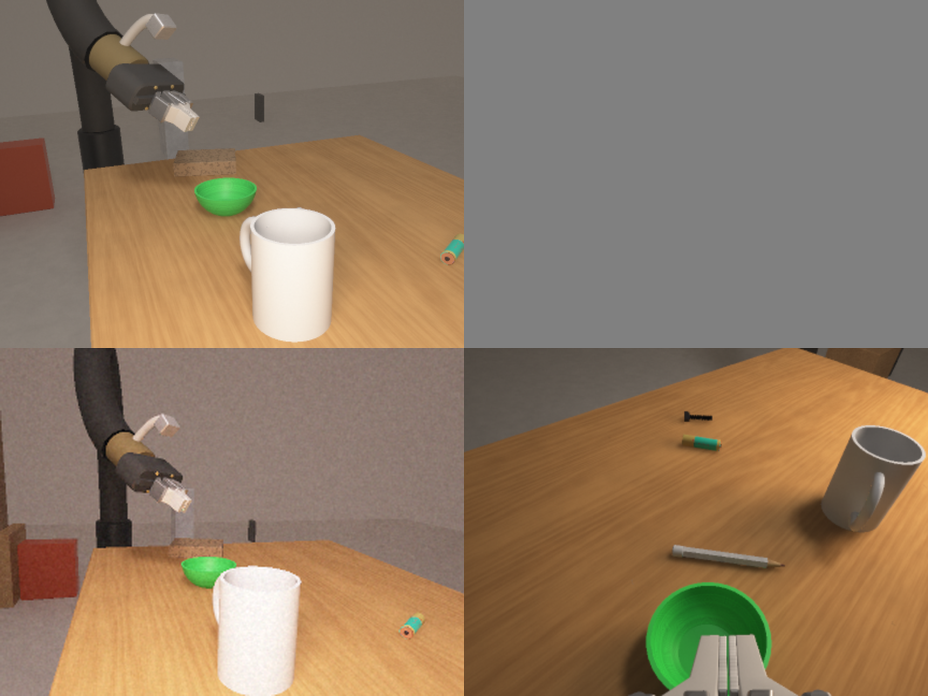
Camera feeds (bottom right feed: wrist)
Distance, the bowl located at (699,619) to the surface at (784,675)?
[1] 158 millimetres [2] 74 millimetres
[2] 74 millimetres
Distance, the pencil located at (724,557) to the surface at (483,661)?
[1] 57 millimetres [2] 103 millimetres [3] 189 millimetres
[3] 189 millimetres
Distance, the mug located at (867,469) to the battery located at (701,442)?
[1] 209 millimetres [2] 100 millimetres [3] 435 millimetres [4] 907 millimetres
[1] 209 millimetres
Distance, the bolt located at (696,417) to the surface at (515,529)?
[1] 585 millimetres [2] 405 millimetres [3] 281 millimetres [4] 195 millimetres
[3] 281 millimetres
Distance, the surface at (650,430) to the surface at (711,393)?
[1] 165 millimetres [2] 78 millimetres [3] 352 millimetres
[1] 165 millimetres
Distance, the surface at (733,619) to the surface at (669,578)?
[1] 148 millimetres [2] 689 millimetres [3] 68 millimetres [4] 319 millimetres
[3] 68 millimetres
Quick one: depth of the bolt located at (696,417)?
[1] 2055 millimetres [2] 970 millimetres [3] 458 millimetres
[3] 458 millimetres
